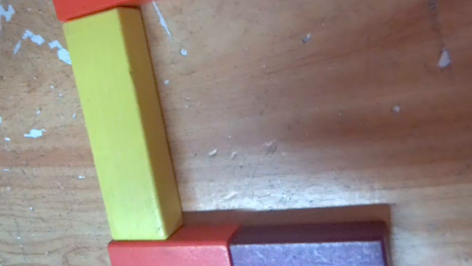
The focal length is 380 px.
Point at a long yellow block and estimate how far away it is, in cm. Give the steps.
Pixel: (106, 37)
Opposite edges: (88, 134), (162, 119)
Size in pixels = sqrt((162 - 88)**2 + (134 - 119)**2) = 76 px
Real size ~ 3.2 cm
Distance = focal length * real size / size in pixels = 380 * 3.2 / 76 = 16.0 cm
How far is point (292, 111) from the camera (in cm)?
14.6
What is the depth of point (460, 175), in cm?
13.1
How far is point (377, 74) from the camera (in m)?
0.133
